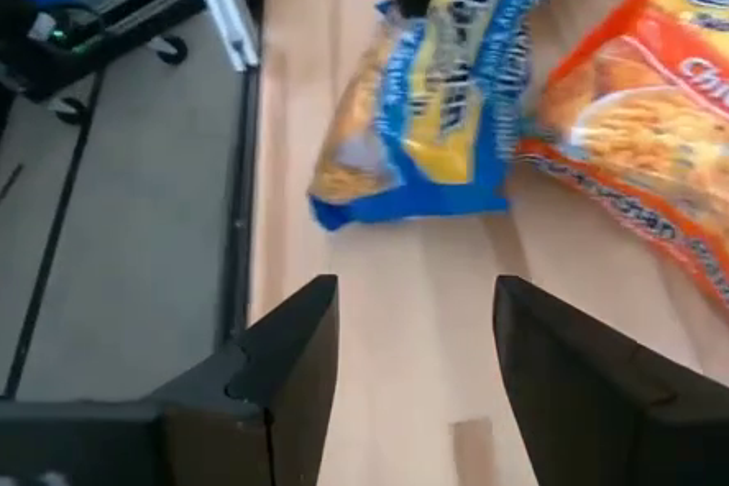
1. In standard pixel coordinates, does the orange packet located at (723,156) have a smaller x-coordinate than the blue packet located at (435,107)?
No.
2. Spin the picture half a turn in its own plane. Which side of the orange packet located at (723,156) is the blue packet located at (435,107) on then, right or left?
Right.
